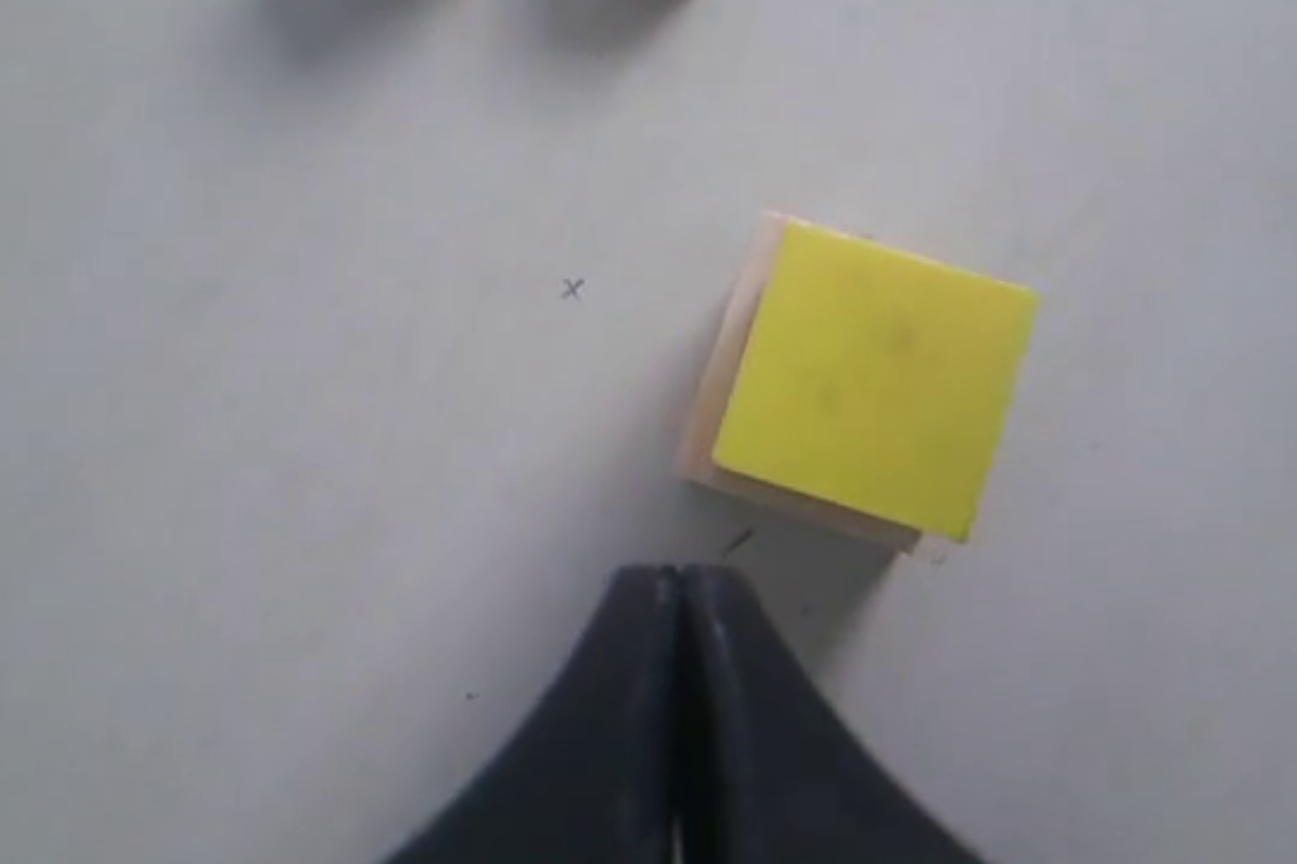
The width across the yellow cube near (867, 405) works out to 5.9 cm.
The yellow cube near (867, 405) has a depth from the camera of 26.6 cm.
